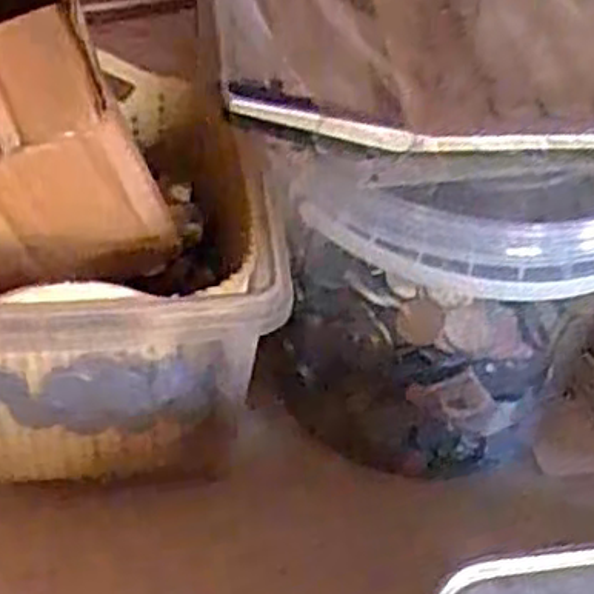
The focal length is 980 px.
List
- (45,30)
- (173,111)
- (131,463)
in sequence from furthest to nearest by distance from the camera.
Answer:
(173,111) > (131,463) > (45,30)

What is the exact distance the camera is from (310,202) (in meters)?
0.363

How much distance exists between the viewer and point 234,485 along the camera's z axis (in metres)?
0.440

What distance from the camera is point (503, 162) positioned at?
334 mm

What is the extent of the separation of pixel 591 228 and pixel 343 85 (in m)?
0.102

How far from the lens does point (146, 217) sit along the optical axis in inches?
15.32

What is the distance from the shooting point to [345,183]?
34.6 centimetres

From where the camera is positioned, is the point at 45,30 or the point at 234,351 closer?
the point at 45,30

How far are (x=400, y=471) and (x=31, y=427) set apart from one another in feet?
0.541

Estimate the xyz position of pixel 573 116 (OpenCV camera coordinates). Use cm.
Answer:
(9.5, -6.2, 33.8)

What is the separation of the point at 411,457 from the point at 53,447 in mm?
157

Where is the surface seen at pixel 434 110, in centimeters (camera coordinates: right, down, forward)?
(4.6, -6.2, 33.0)

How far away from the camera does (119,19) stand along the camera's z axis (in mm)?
495

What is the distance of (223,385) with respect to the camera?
0.389 m

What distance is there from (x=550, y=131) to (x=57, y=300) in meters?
0.177

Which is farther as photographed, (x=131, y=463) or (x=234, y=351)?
(x=131, y=463)

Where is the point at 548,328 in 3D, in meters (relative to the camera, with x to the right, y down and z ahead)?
(0.101, 0.013, 0.392)

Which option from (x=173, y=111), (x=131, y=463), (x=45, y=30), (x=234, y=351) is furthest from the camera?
(x=173, y=111)

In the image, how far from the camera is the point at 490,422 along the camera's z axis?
1.402 feet

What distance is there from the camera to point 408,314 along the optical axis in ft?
1.299

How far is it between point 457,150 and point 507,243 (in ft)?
0.132

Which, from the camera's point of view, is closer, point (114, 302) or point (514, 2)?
point (114, 302)

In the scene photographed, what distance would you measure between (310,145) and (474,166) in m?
0.057
